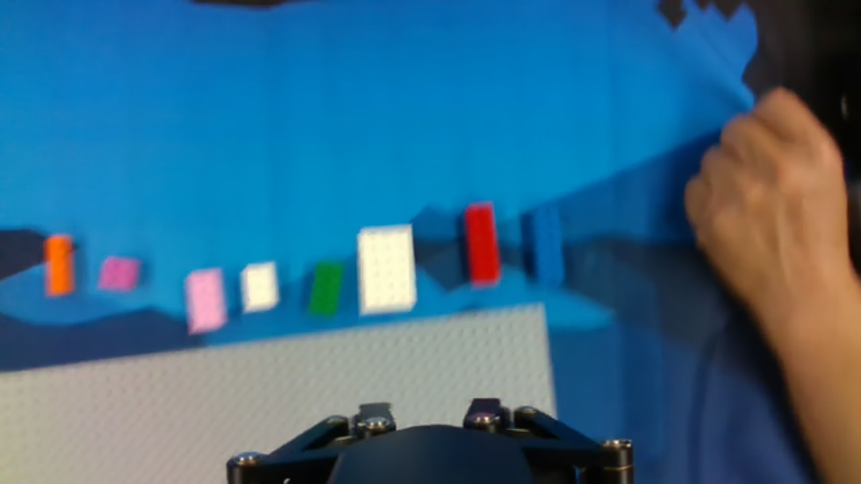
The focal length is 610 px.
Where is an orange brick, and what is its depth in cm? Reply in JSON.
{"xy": [58, 244], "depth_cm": 35.1}
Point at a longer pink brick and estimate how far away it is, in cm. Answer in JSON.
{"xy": [205, 281], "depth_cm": 35.8}
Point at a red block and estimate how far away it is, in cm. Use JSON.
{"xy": [482, 244], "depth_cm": 37.7}
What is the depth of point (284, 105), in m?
0.379
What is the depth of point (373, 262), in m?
0.374
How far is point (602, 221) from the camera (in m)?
0.396
